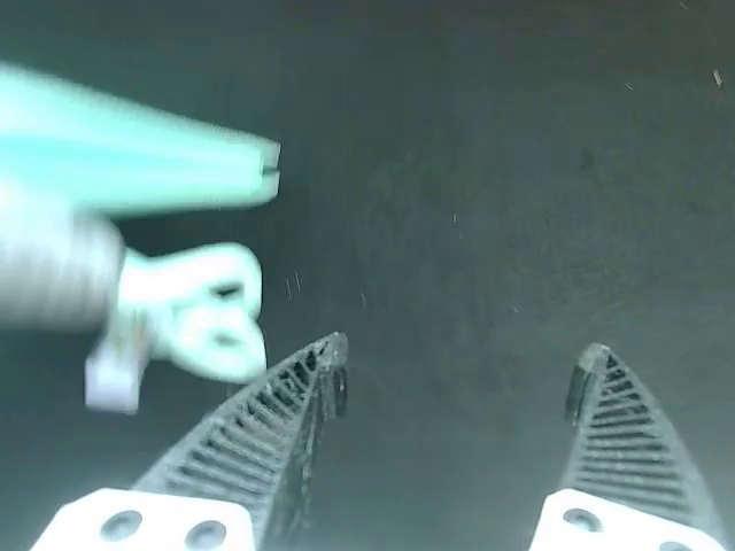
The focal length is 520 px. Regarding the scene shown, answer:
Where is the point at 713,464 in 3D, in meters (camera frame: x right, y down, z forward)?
(0.165, 0.093, 0.256)

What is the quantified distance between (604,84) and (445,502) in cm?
24.3

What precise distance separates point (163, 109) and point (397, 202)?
0.480 feet

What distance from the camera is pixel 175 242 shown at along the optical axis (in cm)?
28.2

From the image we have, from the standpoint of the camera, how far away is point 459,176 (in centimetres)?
28.7

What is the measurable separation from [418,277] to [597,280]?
0.094m

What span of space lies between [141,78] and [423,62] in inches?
6.49

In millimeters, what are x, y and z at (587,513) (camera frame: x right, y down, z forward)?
(29, 33, 73)

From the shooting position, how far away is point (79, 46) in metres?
0.311

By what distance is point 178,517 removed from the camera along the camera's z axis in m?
0.073

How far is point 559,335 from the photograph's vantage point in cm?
26.8

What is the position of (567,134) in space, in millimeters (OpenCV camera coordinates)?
(105, -79, 290)

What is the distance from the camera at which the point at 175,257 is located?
28.0 centimetres

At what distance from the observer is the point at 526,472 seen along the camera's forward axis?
256 millimetres

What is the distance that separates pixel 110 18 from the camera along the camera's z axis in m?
0.314

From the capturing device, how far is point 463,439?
259 mm

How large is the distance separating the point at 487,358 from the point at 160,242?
185 millimetres

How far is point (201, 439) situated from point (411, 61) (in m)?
0.265
